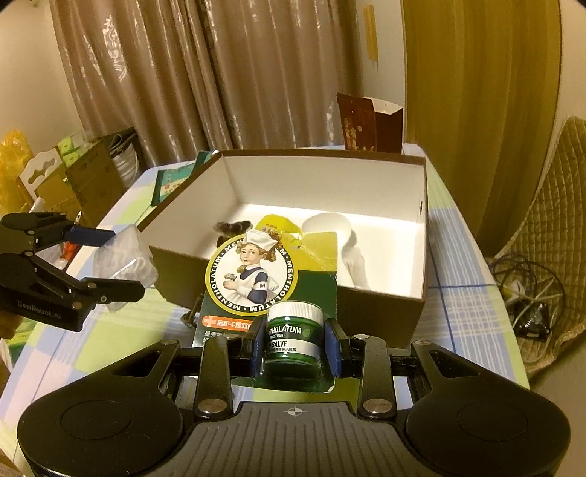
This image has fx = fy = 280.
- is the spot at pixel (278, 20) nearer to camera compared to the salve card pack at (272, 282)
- no
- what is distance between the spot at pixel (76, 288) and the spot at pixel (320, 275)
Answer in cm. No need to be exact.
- 16 centimeters
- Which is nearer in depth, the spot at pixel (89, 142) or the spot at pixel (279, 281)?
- Should be the spot at pixel (279, 281).
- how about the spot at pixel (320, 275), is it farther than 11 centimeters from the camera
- yes
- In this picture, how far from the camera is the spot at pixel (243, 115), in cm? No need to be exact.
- Roughly 145 centimeters.
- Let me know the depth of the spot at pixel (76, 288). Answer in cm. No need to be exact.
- 14 centimeters or so.
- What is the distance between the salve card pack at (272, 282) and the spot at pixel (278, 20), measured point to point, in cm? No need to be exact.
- I get 143 centimeters.
